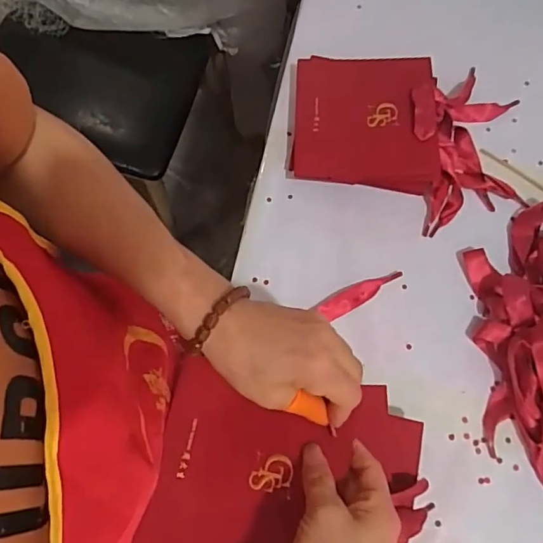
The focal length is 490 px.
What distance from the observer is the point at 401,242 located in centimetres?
48.7

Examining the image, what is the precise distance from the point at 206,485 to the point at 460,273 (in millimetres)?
303

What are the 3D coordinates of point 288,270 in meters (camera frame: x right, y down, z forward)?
(0.017, -0.001, 0.485)

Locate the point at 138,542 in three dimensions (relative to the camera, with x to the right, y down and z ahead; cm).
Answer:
(-9.1, 18.5, 33.6)

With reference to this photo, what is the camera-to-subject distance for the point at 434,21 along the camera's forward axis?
0.56 m

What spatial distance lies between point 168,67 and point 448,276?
2.677 ft

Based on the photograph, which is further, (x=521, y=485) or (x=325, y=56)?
(x=325, y=56)

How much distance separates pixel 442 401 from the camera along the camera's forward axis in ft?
1.46

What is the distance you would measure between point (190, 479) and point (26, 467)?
0.21 metres

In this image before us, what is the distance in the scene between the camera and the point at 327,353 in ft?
0.97

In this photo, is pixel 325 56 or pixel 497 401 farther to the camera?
pixel 325 56

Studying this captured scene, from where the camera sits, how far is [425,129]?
480 mm

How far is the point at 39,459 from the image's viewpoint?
0.538ft

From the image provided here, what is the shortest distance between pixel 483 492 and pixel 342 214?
0.28m

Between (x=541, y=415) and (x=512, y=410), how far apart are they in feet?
0.07

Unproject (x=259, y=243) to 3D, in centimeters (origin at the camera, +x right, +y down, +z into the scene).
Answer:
(-1.2, -2.8, 49.2)

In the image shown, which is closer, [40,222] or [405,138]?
[40,222]

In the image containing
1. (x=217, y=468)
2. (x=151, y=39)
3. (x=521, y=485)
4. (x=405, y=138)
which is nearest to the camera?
(x=217, y=468)

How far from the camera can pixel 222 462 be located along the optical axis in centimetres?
35.6

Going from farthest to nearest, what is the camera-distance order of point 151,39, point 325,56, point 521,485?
1. point 151,39
2. point 325,56
3. point 521,485

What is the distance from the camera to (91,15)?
40.99 inches

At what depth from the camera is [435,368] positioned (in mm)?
455

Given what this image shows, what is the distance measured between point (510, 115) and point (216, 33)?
0.76 metres
